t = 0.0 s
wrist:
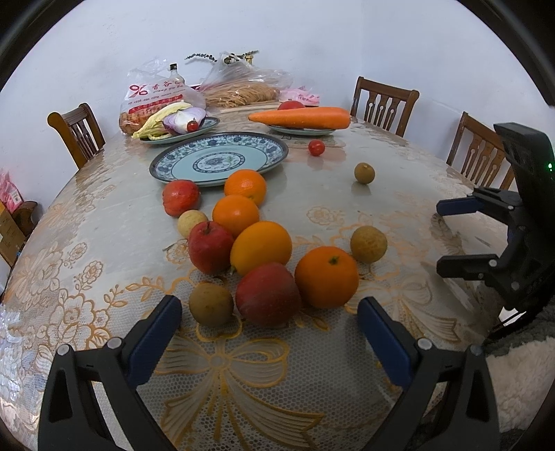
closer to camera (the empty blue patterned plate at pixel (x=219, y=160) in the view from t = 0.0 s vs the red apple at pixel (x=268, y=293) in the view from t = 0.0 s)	The red apple.
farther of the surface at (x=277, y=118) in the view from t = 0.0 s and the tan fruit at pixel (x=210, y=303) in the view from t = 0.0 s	The surface at (x=277, y=118) in the view from t = 0.0 s.
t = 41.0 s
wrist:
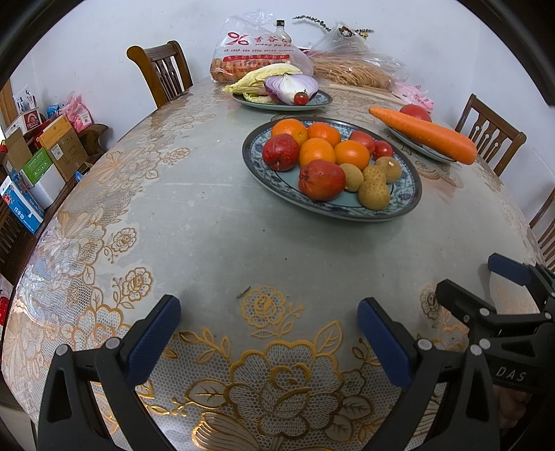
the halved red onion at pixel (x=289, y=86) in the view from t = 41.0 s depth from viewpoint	26 cm.
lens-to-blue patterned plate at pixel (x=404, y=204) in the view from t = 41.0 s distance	14 cm.
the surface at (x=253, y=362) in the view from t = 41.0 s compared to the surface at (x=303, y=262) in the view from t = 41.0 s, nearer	The surface at (x=253, y=362) in the view from t = 41.0 s.
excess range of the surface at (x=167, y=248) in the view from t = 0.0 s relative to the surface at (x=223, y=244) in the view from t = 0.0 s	3 cm.
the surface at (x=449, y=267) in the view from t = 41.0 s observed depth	13 cm.
